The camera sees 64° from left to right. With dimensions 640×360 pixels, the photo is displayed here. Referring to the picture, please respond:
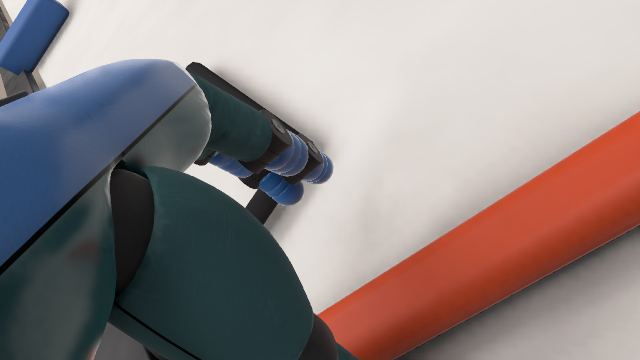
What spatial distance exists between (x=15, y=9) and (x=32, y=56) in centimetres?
46.9

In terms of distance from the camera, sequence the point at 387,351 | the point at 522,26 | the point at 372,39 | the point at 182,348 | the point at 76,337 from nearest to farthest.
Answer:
the point at 76,337 → the point at 182,348 → the point at 387,351 → the point at 522,26 → the point at 372,39

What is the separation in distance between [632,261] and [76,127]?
0.568 ft

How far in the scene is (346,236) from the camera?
0.26m

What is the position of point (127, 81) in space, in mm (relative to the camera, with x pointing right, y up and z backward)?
(-39, 20, -105)

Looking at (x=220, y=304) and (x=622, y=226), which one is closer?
(x=220, y=304)

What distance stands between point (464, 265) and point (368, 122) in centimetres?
11.8

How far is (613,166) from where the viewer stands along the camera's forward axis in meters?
0.16

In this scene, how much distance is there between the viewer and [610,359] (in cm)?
16.6

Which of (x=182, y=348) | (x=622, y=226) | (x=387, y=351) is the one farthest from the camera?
(x=387, y=351)

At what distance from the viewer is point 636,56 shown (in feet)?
0.66

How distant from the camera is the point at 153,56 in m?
0.52

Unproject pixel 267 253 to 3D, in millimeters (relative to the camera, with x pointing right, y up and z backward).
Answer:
(-10, -13, -94)

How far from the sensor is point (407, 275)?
0.647 ft

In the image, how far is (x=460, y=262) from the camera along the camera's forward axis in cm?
18.5

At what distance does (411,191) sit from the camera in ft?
0.80

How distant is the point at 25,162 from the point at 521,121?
19.8 centimetres

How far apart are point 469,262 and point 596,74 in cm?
9.5

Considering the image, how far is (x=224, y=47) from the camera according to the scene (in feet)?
1.40

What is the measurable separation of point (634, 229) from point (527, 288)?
0.04m

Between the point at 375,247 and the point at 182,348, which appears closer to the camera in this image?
the point at 182,348

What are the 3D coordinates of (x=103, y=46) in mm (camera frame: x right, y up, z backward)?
(-267, 165, -638)

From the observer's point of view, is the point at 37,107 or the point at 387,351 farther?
the point at 387,351
